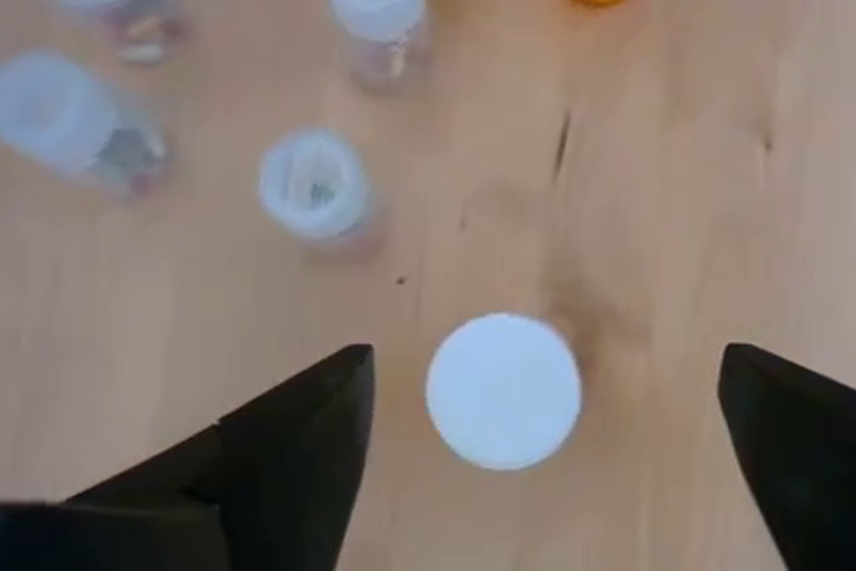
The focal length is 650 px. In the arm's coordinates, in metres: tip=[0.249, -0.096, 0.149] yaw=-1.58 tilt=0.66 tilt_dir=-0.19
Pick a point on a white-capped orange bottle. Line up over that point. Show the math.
White-capped orange bottle: pixel (506, 392)
Going straight down, the gripper lands at: (479, 416)
Gap right in the image ≈ 0.008 m
Gap up in the image ≈ 0.007 m
Image right, in the arm's axes = (cos(yaw), sin(yaw)) = (cos(-1.58), sin(-1.58)) = (-0.009, -1.000)
Image up, in the arm's axes = (-sin(yaw), cos(yaw)) = (1.000, -0.009)
Move = gap right × image right + gap up × image up = 0.008 × (-0.009, -1.000) + 0.007 × (1.000, -0.009) = (0.007, -0.008) m
New position = tip + move = (0.249, -0.096) + (0.007, -0.008) = (0.256, -0.104) m
Distance to move = √(0.007² + (-0.008)²) = 0.011 m
Lined up to begin with (within 0.02 m)? 0.011 < 0.02, so yes
